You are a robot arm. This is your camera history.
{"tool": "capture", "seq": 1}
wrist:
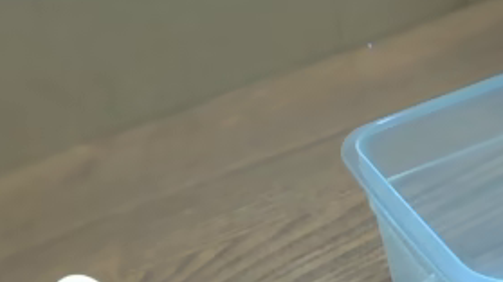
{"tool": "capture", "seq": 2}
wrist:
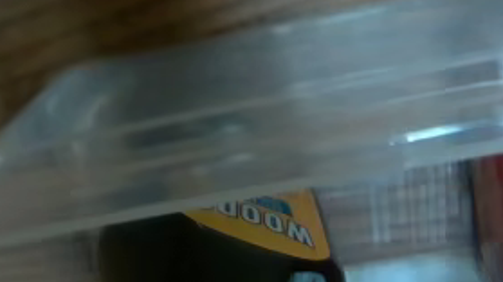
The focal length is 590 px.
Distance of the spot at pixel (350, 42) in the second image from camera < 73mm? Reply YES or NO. NO.
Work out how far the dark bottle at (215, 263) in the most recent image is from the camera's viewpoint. 107mm.
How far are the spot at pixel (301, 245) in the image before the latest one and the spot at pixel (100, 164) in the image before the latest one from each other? 257mm.
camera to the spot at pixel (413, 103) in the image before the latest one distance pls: 508mm.
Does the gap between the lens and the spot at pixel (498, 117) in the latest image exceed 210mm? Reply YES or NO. NO.
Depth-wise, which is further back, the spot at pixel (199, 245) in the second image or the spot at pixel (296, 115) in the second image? The spot at pixel (296, 115) in the second image.
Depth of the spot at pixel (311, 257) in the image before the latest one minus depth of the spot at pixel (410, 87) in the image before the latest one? -162mm.
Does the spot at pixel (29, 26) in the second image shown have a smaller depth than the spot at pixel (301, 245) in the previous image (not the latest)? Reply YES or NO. YES.
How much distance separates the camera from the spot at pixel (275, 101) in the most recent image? 162mm.
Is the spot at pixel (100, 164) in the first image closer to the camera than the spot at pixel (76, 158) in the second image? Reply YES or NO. NO.
